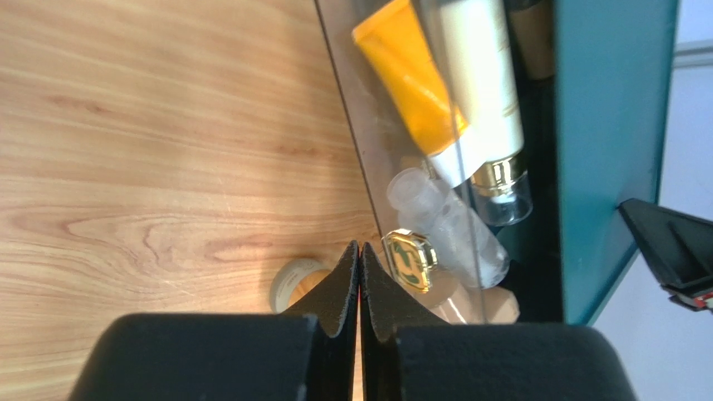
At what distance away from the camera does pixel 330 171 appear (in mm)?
310

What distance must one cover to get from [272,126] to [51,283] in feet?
0.537

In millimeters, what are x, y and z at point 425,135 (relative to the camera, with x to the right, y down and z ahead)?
(40, -43, 227)

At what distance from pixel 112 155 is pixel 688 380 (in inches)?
30.30

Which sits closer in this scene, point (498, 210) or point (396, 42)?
point (396, 42)

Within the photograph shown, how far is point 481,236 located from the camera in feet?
0.820

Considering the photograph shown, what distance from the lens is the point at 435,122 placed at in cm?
22.3

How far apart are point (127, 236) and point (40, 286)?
0.048m

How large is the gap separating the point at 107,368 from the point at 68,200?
220mm

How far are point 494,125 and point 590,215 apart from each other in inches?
4.77

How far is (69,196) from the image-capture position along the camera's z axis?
19.9 centimetres

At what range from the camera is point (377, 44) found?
207 millimetres

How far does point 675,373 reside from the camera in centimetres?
54.4

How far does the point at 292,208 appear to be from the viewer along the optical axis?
29.3cm

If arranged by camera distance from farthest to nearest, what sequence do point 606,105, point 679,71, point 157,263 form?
point 679,71 → point 606,105 → point 157,263

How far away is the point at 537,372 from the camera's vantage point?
31 mm

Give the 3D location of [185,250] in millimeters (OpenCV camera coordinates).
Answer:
(-119, 32, 244)

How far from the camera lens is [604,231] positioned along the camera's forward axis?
0.313 m

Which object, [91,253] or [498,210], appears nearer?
[91,253]

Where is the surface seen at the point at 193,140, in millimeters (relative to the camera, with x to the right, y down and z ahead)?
(-110, -42, 235)

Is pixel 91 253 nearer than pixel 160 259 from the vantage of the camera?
Yes

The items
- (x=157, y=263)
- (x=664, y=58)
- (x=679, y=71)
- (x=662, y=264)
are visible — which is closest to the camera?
(x=157, y=263)

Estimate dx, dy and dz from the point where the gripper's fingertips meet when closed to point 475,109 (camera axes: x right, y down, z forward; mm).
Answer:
(73, -79, 81)

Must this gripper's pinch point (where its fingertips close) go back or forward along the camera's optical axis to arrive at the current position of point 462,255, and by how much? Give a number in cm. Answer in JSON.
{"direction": "forward", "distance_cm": 9.5}

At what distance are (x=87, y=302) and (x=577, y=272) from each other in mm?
342

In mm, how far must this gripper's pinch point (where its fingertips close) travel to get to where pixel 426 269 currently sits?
87

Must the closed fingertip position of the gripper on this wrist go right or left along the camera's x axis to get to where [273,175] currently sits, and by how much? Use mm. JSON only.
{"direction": "left", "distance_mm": 66}
